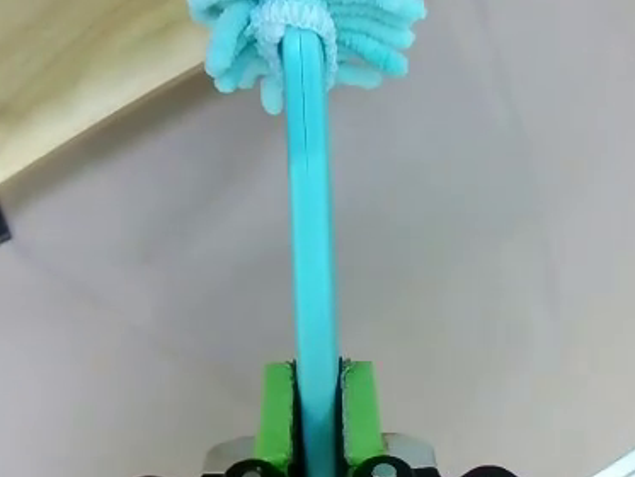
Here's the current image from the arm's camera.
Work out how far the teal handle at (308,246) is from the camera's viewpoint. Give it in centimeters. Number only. 13.2
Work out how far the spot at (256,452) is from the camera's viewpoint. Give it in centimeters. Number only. 11.8
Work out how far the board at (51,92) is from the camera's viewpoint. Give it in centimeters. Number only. 26.6
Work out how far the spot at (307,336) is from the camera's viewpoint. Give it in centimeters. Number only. 13.2
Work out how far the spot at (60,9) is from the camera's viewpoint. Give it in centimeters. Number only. 26.3
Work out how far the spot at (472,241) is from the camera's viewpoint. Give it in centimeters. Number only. 44.2
